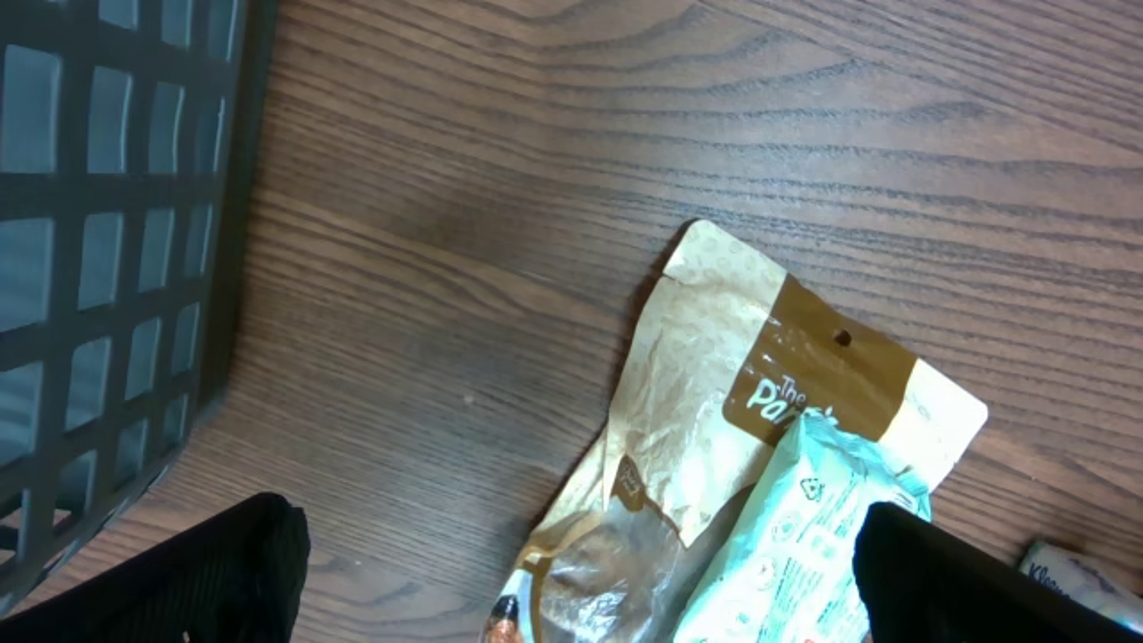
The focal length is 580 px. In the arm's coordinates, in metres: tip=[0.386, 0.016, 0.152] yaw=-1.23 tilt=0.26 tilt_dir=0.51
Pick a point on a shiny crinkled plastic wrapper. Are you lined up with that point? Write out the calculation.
Shiny crinkled plastic wrapper: at (747, 356)
Where the gripper would land: (587, 330)
Gap right in the image ≈ 0.062 m
Gap up in the image ≈ -0.003 m
Image right, in the arm's axes = (cos(yaw), sin(yaw)) = (cos(-1.23), sin(-1.23)) = (0.334, -0.942)
Image up, in the arm's axes = (-sin(yaw), cos(yaw)) = (0.942, 0.334)
Move = gap right × image right + gap up × image up = 0.062 × (0.334, -0.942) + (-0.003) × (0.942, 0.334) = (0.018, -0.059) m
Target = tip + move = (0.386, 0.016) + (0.018, -0.059) = (0.404, -0.043) m
Length of the move = √(0.018² + (-0.059)²) = 0.062 m
Lined up (within 0.02 m)? 0.062 ≥ 0.02, so no
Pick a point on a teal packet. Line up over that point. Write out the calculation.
Teal packet: at (775, 592)
Where the gripper would land: (587, 330)
Gap right in the image ≈ 0.072 m
Gap up in the image ≈ -0.087 m
Image right, in the arm's axes = (cos(yaw), sin(yaw)) = (cos(-1.23), sin(-1.23)) = (0.334, -0.942)
Image up, in the arm's axes = (-sin(yaw), cos(yaw)) = (0.942, 0.334)
Move = gap right × image right + gap up × image up = 0.072 × (0.334, -0.942) + (-0.087) × (0.942, 0.334) = (-0.058, -0.097) m
Target = tip + move = (0.386, 0.016) + (-0.058, -0.097) = (0.328, -0.081) m
Length of the move = √((-0.058)² + (-0.097)²) = 0.113 m
Already lined up (within 0.02 m)? 0.113 ≥ 0.02, so no
